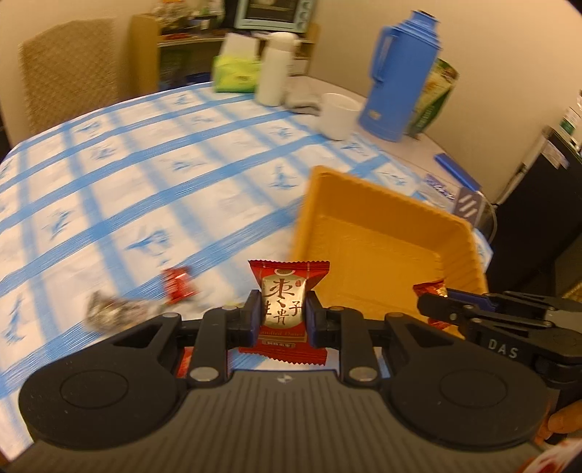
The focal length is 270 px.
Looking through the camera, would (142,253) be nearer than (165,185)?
Yes

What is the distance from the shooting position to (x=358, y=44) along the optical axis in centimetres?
109.6

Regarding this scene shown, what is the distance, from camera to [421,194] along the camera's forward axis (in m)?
0.505

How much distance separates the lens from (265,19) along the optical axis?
1045 mm

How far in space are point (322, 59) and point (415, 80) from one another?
0.972 metres

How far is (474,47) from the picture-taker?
2.287 feet

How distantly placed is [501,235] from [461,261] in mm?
563

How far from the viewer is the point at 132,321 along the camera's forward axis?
0.729 ft

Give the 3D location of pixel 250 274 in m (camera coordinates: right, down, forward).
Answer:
(-0.039, 0.051, 0.311)

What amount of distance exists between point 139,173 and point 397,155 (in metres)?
0.553

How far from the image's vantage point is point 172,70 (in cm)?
117.6

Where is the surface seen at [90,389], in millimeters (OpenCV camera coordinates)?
(-47, 38, 44)

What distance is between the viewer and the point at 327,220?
15.49 inches

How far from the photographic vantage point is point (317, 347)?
0.097m

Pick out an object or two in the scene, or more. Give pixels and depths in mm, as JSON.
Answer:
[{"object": "blue checked tablecloth", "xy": [146, 175], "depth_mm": 378}, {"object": "orange tray", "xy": [382, 233], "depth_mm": 399}]

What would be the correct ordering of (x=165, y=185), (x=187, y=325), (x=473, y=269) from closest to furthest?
(x=187, y=325) → (x=473, y=269) → (x=165, y=185)

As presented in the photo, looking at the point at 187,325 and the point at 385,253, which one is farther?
the point at 385,253

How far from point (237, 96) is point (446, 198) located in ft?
1.780
